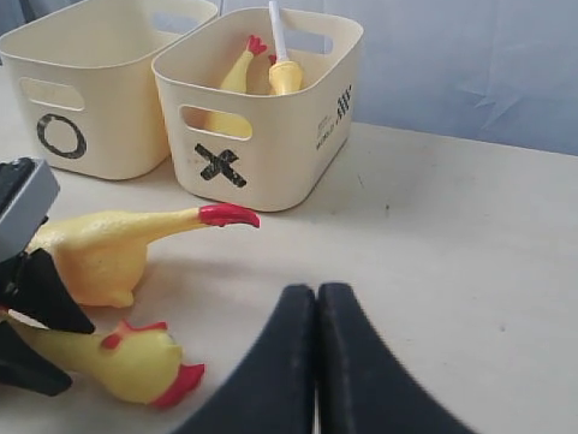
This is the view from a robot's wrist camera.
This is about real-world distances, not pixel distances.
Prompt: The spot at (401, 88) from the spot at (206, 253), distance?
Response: About 45.7 centimetres apart.

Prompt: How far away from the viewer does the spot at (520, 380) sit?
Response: The depth is 46.4 centimetres.

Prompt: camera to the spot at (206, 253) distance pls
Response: Looks like 58.9 centimetres.

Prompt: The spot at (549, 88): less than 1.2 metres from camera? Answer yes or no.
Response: Yes

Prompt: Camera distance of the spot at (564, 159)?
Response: About 71.8 centimetres from the camera.

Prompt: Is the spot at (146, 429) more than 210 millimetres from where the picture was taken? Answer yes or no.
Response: Yes

